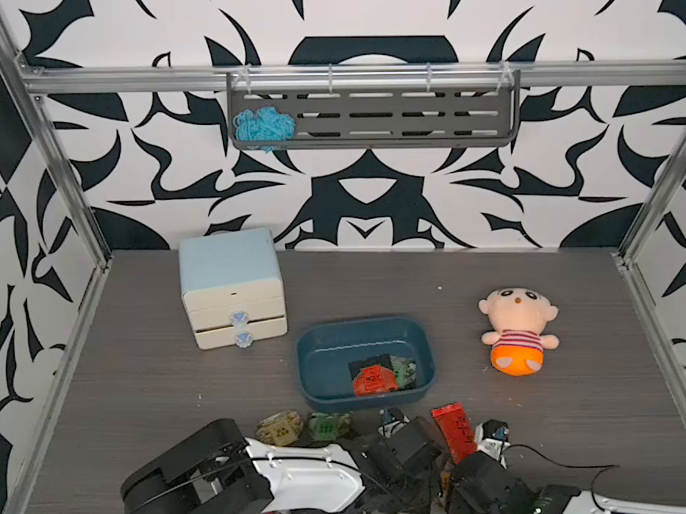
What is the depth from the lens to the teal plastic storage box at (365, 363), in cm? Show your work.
Real size ≈ 24.8 cm
Opposite edges: (298, 363), (432, 363)
Size in pixels = 432 - 298 = 134 px
Focal length ≈ 560 px
Distance = focal length · real size / size in pixels = 560 · 24.8 / 134 = 103.6 cm
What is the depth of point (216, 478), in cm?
53.0
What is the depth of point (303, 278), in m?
1.242
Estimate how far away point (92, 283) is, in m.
1.237
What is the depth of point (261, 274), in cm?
97.8
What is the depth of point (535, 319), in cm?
102.0
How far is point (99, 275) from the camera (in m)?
1.252
